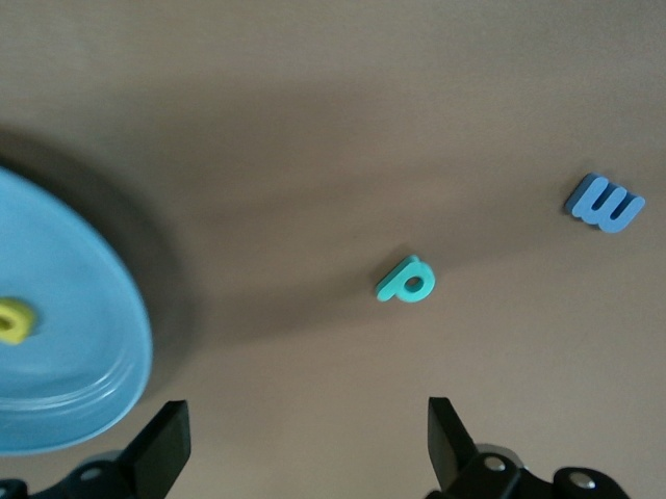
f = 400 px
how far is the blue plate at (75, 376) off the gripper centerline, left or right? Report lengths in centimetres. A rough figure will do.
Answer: Left by 15 centimetres
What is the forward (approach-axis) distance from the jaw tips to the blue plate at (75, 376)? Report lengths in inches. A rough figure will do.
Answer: 3 inches
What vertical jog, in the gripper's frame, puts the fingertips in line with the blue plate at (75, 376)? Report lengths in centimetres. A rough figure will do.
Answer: Down by 2 centimetres
